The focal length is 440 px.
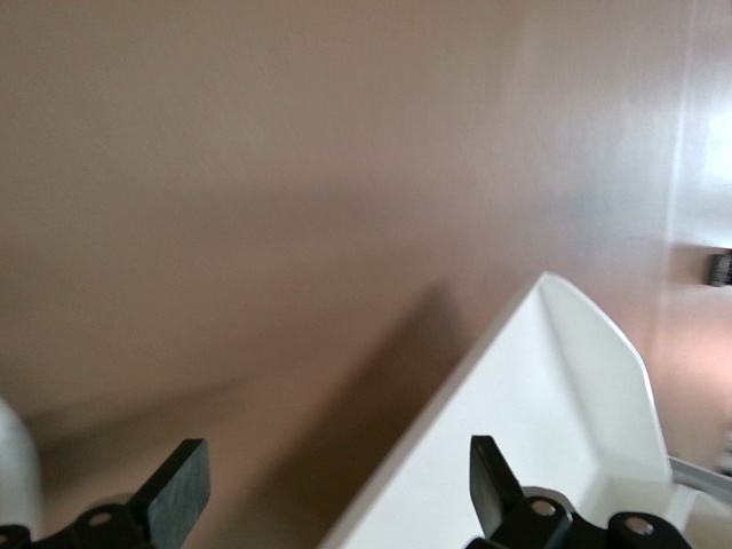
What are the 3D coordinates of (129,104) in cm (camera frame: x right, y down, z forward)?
(-10.7, -7.8, 19.6)

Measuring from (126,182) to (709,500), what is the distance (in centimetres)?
48.0

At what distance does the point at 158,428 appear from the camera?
0.227m

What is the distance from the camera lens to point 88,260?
19.5 centimetres

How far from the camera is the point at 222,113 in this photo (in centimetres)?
22.2

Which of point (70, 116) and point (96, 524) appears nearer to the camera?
point (96, 524)

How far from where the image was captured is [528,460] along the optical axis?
356 mm

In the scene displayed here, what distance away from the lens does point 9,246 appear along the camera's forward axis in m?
0.177

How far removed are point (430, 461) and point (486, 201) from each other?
0.692 ft

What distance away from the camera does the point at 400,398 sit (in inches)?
13.49

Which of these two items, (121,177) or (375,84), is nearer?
(121,177)

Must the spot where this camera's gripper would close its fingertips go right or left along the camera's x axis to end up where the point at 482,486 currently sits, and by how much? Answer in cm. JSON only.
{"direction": "right", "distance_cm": 4.4}

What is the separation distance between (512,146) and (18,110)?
339 millimetres

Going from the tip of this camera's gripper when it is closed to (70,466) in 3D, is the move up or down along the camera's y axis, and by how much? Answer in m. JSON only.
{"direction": "down", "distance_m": 0.024}

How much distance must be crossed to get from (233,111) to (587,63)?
1.258 feet

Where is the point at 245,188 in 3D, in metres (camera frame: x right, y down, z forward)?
(-0.066, -0.049, 0.236)

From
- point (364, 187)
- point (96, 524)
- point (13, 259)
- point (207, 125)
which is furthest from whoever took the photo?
point (364, 187)

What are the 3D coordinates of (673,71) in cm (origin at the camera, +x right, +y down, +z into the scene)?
(40.8, -28.0, 59.1)

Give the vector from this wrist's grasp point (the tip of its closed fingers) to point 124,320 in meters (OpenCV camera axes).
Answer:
(-0.106, -0.043, 0.044)

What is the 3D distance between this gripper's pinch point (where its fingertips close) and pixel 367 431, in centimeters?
16.9

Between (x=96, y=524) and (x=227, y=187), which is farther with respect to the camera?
(x=227, y=187)

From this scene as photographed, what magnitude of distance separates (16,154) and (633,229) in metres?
0.645

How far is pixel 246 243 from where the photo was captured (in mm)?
242

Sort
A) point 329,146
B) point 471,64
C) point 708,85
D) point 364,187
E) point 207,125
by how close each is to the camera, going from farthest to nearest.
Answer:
point 708,85, point 471,64, point 364,187, point 329,146, point 207,125

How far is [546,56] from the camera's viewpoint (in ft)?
1.290

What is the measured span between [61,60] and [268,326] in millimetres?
156

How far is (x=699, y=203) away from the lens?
0.769m
